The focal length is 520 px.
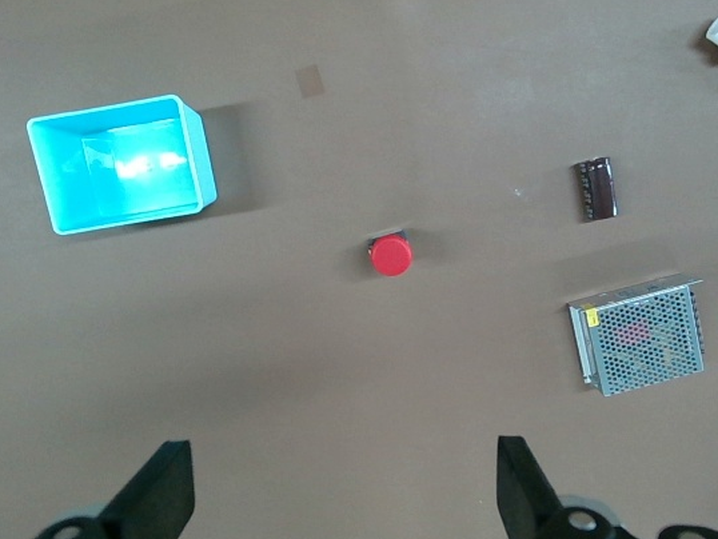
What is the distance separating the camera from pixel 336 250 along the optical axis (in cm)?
56.0

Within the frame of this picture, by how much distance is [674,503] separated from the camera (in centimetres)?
59.9

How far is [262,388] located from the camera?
0.592 meters

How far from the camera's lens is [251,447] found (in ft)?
1.986

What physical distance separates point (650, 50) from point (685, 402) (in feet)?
1.281

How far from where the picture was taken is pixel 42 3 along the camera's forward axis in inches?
20.71

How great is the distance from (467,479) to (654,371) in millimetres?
241

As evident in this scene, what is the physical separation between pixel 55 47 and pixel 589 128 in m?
0.558

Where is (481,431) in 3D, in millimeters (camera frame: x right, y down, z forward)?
(140, 186, 591)

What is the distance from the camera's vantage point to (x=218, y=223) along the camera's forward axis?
560mm

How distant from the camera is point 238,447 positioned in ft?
1.987

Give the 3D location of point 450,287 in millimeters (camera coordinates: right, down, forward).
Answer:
(100, 19, 563)

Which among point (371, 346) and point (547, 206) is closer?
point (547, 206)

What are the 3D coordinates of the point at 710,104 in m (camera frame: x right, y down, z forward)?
(0.368, -0.172, 0.516)

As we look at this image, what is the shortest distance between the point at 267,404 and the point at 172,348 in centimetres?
12.3

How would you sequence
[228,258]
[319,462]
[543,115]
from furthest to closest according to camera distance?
[319,462], [228,258], [543,115]

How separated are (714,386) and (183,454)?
2.055 feet

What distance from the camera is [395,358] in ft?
1.902

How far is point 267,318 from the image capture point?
0.577 metres

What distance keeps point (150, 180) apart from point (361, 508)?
17.40 inches

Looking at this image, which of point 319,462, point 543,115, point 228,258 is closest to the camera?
point 543,115

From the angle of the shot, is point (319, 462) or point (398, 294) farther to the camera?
point (319, 462)
